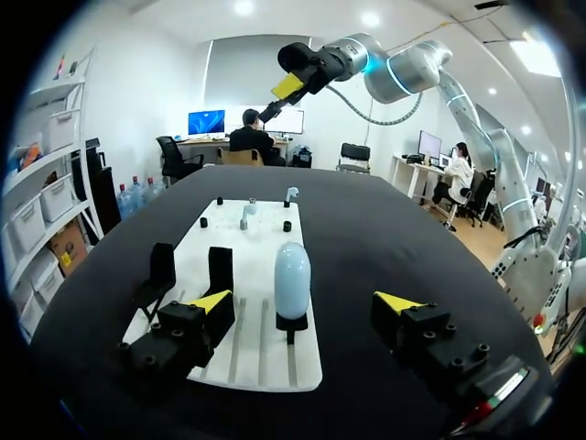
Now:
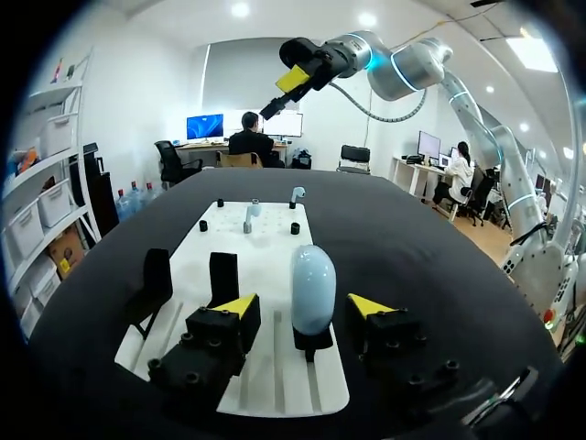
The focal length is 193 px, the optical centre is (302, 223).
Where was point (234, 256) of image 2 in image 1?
[230, 250]
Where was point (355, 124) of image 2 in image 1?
[356, 122]
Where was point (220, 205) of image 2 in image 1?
[219, 203]
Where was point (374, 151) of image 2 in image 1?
[375, 150]
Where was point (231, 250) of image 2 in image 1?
[227, 245]
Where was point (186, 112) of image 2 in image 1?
[188, 107]
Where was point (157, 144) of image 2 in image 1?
[158, 139]
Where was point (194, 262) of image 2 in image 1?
[195, 255]
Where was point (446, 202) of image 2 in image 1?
[445, 202]
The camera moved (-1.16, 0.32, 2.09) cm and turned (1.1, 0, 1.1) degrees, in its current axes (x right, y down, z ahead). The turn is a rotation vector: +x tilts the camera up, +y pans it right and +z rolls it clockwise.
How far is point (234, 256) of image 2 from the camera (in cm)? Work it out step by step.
Match in image 1: (230, 250)
Lens distortion: small
Without the rotation = (230, 250) rotated by (-1.1, 0, -1.1) degrees = (230, 255)
Parallax in x = 230 - 234 = -4 px, too small to triangulate
Depth ≈ 13.2 cm
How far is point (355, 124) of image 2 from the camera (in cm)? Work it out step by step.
Match in image 1: (356, 122)
Lens distortion: too large to triangulate
Depth ≈ 248.2 cm
